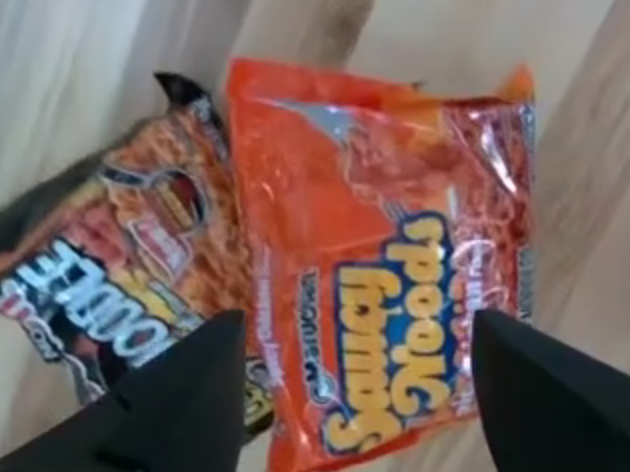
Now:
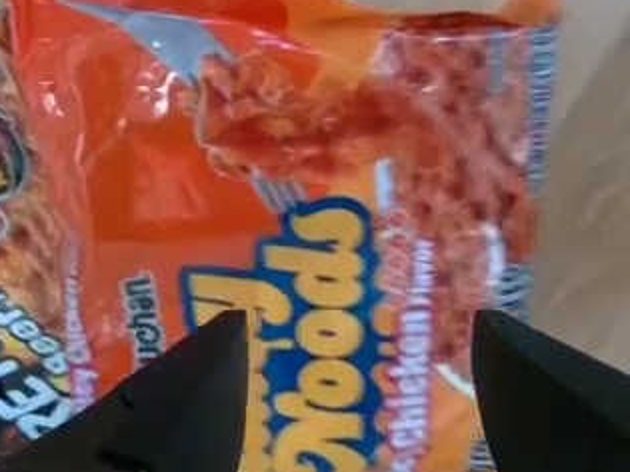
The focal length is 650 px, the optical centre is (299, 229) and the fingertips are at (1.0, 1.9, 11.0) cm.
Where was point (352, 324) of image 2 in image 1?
[438, 293]
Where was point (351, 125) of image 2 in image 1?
[432, 166]
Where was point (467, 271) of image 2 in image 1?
[501, 252]
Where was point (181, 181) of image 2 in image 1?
[337, 207]
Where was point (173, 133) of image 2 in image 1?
[332, 177]
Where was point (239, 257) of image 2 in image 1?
[371, 253]
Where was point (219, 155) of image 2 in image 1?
[359, 189]
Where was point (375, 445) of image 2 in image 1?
[454, 376]
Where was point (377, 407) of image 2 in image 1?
[454, 349]
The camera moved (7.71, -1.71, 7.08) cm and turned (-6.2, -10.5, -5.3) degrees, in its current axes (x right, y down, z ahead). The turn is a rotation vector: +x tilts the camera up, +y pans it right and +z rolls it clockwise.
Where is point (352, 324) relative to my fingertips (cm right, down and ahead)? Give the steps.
Match in image 1: (438, 293)
Lens distortion: small
With the camera's turn undone = (438, 293) rotated by (6.2, 10.5, 5.3) degrees = (564, 243)
Parallax in x = 564 - 352 = 212 px
Pixels from centre = 564 - 299 = 265 px
Depth = (focal length * move right - pixels from centre * move ahead) / parallax = (650 * 7.71 - 265 * 7.08) / 212 = (5011.5 - 1876.2) / 212 = 3135.3 / 212 = 14.8 cm
Right of the camera = (x - centre x) * depth / focal length = (352 - 299) * 14.8 / 650 = 1.2 cm
Down from the camera = (y - centre y) * depth / focal length = (324 - 229) * 14.8 / 650 = 2.2 cm
Offset = (right, down, depth) - fingertips = (1.2, 2.2, 14.8) - (1.0, 1.9, 11.0) = (0.2, 0.3, 3.8) cm
Would the fingertips close on that exact spot? no
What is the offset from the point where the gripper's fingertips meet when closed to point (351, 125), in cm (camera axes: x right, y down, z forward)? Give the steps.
Match in image 1: (432, 166)
Lens distortion: small
With the camera's turn undone = (432, 166) rotated by (6.2, 10.5, 5.3) degrees = (575, 107)
Parallax in x = 575 - 351 = 224 px
Pixels from centre = 575 - 299 = 276 px
Depth = (focal length * move right - pixels from centre * move ahead) / parallax = (650 * 7.71 - 276 * 7.08) / 224 = (5011.5 - 1954.08) / 224 = 3057.42 / 224 = 13.6 cm
Right of the camera = (x - centre x) * depth / focal length = (351 - 299) * 13.6 / 650 = 1.1 cm
Down from the camera = (y - centre y) * depth / focal length = (125 - 229) * 13.6 / 650 = -2.2 cm
Offset = (right, down, depth) - fingertips = (1.1, -2.2, 13.6) - (1.0, 1.9, 11.0) = (0.1, -4.1, 2.6) cm
Would the fingertips close on that exact spot? no
